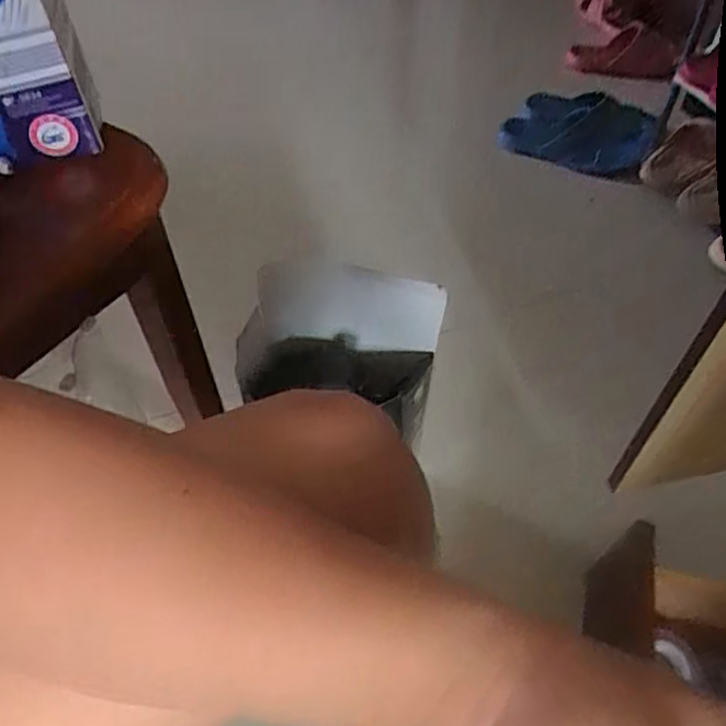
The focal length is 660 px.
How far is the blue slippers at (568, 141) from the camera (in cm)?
115.2
